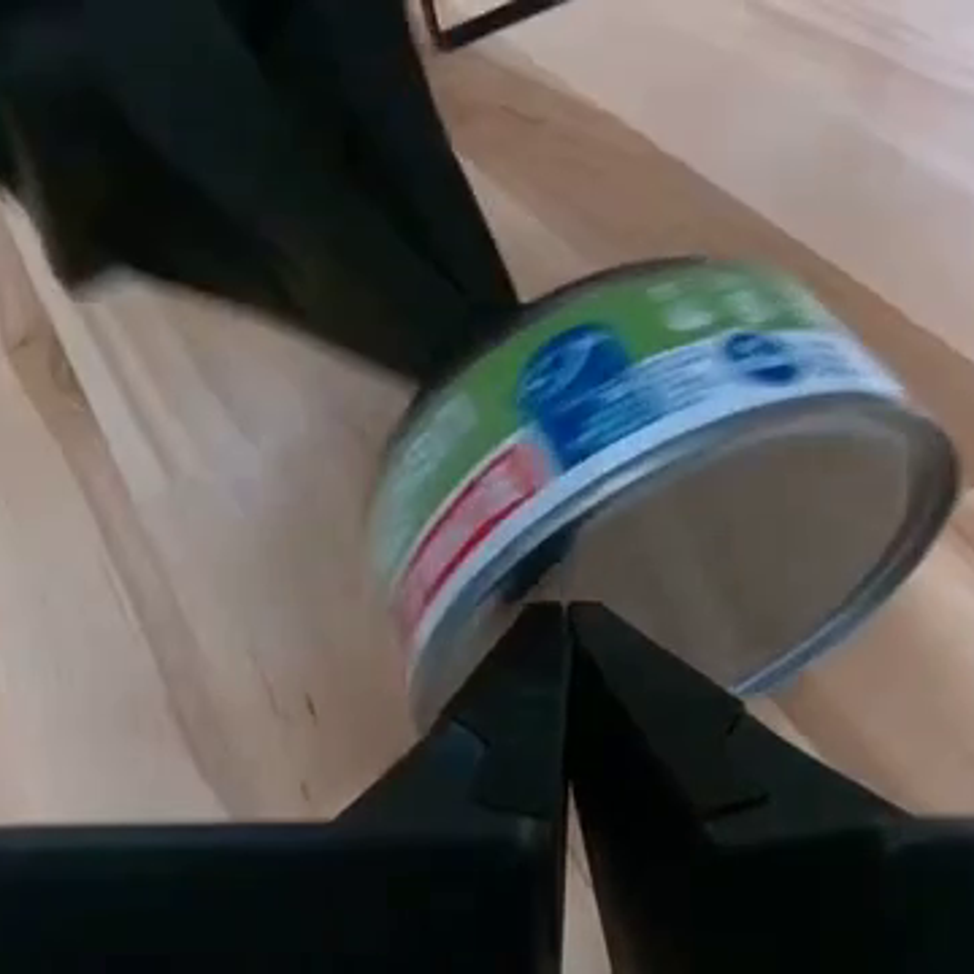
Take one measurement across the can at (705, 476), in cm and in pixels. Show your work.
Actual span ≈ 7.9 cm
Endpoints: (370, 506), (952, 454)
Apparent span = √((952 − 370)² + (506 − 454)²) = 584 px
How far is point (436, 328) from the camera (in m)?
0.129
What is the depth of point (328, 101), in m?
0.129
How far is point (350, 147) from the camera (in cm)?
13.2
